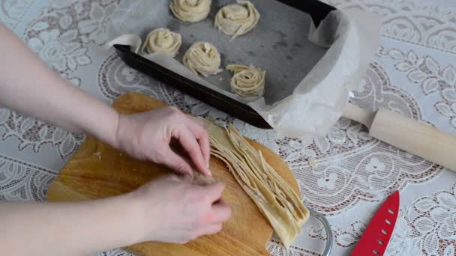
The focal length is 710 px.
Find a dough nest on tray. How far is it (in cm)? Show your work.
Pixel: (162, 42)
Endpoints: (144, 43), (181, 42)
Apparent size = sqrt((181 - 144)^2 + (43 - 42)^2) = 37 px
Physical size ≈ 6.3 cm
Depth = focal length * physical size / apparent size = 710 * 6.3 / 37 = 120.9 cm
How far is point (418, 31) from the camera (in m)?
1.240
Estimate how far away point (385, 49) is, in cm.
122.0
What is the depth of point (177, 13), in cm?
125.4
